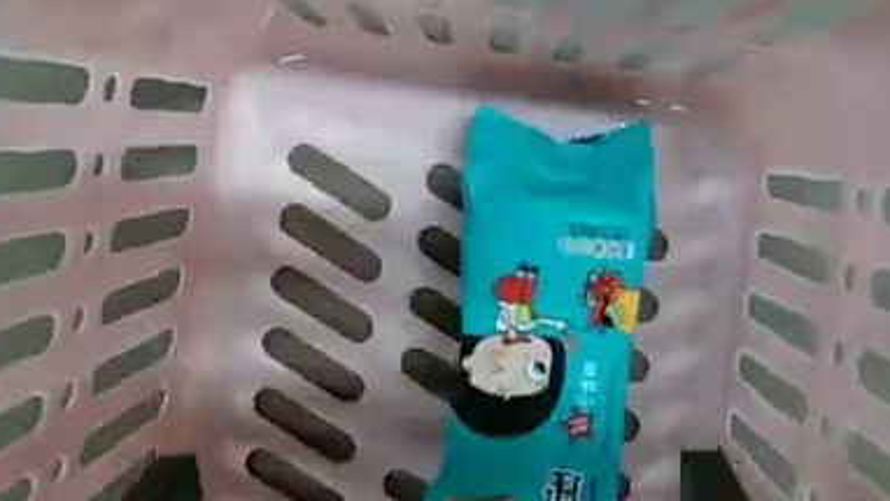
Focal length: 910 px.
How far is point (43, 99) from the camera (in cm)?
16.6
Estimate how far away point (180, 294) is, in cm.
24.8
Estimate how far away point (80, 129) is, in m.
0.181
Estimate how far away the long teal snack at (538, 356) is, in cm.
23.6
